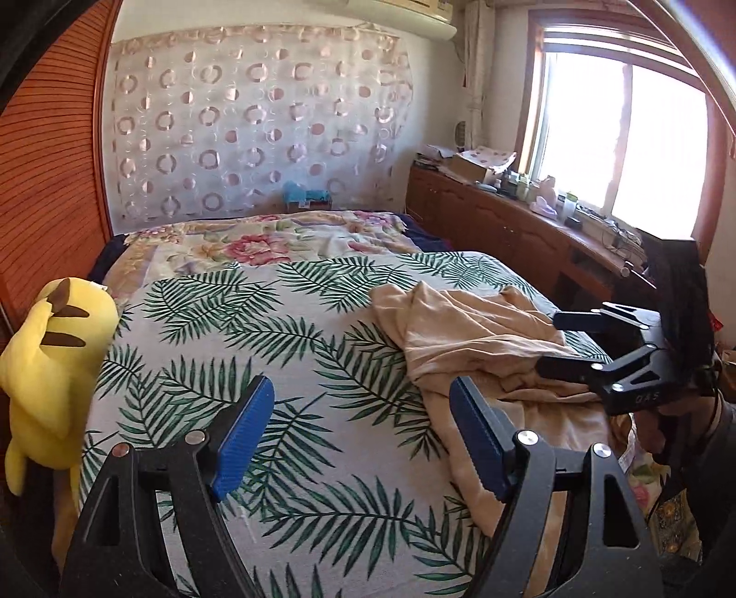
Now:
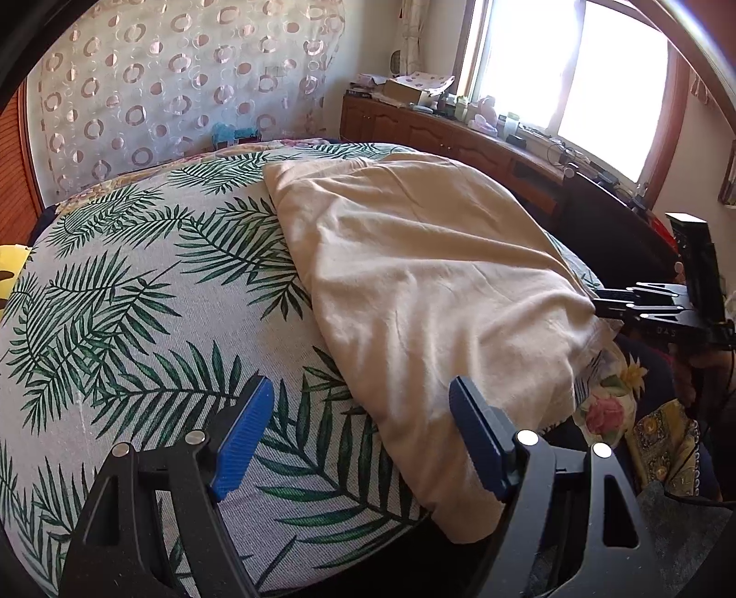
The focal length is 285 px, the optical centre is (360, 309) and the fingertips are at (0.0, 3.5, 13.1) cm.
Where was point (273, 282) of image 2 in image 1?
[415, 426]
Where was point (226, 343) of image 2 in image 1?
[386, 478]
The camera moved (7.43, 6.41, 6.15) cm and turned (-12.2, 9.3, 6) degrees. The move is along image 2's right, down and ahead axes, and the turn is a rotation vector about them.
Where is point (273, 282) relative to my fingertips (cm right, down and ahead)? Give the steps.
Match in image 1: (415, 426)
Lens distortion: too large to triangulate
Depth ~ 18.6 cm
Right of the camera ~ -5.9 cm
Down from the camera ~ -1.8 cm
Offset = (right, down, depth) - fingertips = (-5.9, -1.8, 18.6) - (0.0, 3.5, 13.1) = (-5.9, -5.3, 5.5) cm
Between the fingers? no
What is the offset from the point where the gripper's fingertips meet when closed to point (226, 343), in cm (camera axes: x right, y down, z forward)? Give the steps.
Match in image 1: (386, 478)
Lens distortion: too large to triangulate
Depth ~ 14.7 cm
Right of the camera ~ -7.6 cm
Down from the camera ~ 1.9 cm
Offset = (right, down, depth) - fingertips = (-7.6, 1.9, 14.7) - (0.0, 3.5, 13.1) = (-7.6, -1.6, 1.6) cm
Between the fingers? no
